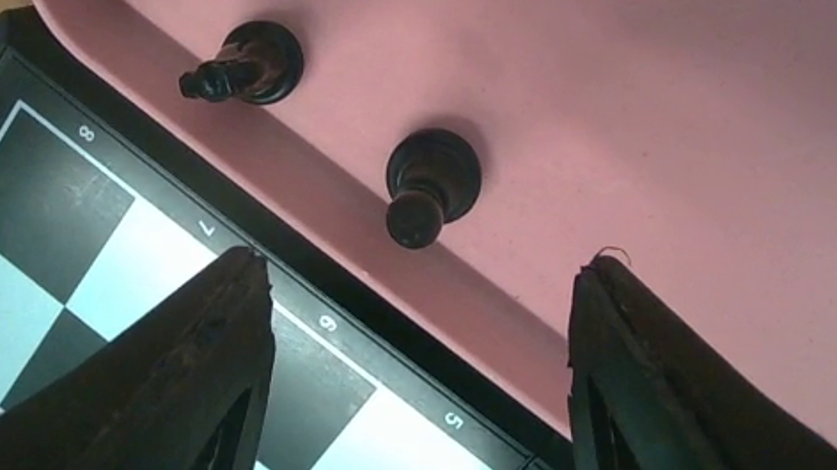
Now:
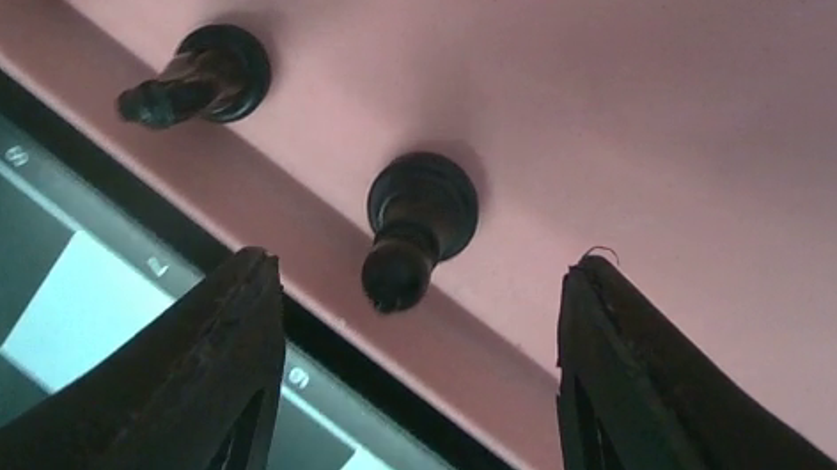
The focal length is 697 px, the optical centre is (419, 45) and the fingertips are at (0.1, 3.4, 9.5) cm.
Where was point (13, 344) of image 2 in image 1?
[77, 300]
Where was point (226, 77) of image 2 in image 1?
[269, 60]
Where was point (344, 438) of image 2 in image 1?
[367, 377]
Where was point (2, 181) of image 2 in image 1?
[73, 156]
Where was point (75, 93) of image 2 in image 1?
[137, 78]
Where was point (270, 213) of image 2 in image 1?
[301, 183]
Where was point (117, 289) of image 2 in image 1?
[170, 248]
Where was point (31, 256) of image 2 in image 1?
[95, 221]
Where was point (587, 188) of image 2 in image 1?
[576, 158]
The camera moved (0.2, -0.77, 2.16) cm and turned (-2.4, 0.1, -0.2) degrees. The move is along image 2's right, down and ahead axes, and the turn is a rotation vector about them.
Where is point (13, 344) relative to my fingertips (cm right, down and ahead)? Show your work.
In image 1: (77, 300)
Lens distortion: small
Corrected for the turn = (77, 300) rotated by (2.4, -0.1, 0.2) degrees = (80, 266)
Disparity in y = 266 − 344 = -78 px
Pixels from centre = 266 − 45 = 221 px
Depth = (focal length × move down − pixels from centre × move ahead) ÷ disparity = (697 × (-0.77) − 221 × 2.16) ÷ (-78) = (-536.69 − 477.36) ÷ (-78) = -1014.05 ÷ (-78) = 13.0 cm
Right of the camera = (x − centre x) × depth ÷ focal length = (13 − 419) × 13.0 ÷ 697 = -7.6 cm
Down from the camera = (y − centre y) × depth ÷ focal length = (344 − 45) × 13.0 ÷ 697 = 5.6 cm
Offset = (right, down, depth) − fingertips = (-7.6, 5.6, 13.0) − (0.1, 3.4, 9.5) = (-7.7, 2.2, 3.5) cm
Would the fingertips close on that exact spot? no
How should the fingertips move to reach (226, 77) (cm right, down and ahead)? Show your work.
In image 1: (269, 60)
Lens distortion: small
Corrected for the turn = (269, 60) rotated by (2.4, -0.1, 0.2) degrees = (268, 30)
Disparity in y = 30 − 77 = -47 px
Pixels from centre = 30 − 45 = -15 px
Depth = (focal length × move down − pixels from centre × move ahead) ÷ disparity = (697 × (-0.77) − (-15) × 2.16) ÷ (-47) = (-536.69 − (-32.4)) ÷ (-47) = -504.29 ÷ (-47) = 10.7 cm
Right of the camera = (x − centre x) × depth ÷ focal length = (226 − 419) × 10.7 ÷ 697 = -3.0 cm
Down from the camera = (y − centre y) × depth ÷ focal length = (77 − 45) × 10.7 ÷ 697 = 0.5 cm
Offset = (right, down, depth) − fingertips = (-3.0, 0.5, 10.7) − (0.1, 3.4, 9.5) = (-3.1, -2.9, 1.2) cm
Would the fingertips close on that exact spot? no
